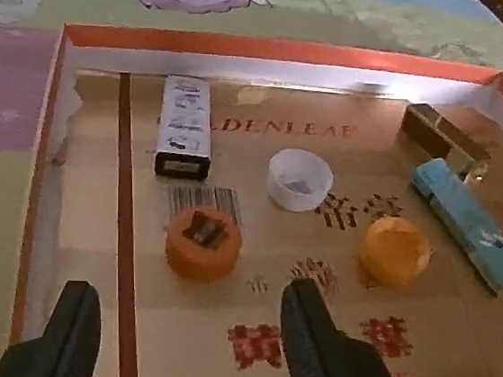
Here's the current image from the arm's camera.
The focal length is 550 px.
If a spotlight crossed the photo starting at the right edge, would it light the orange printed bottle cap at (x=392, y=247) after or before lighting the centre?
Before
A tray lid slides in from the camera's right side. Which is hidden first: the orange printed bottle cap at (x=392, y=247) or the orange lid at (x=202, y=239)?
The orange printed bottle cap
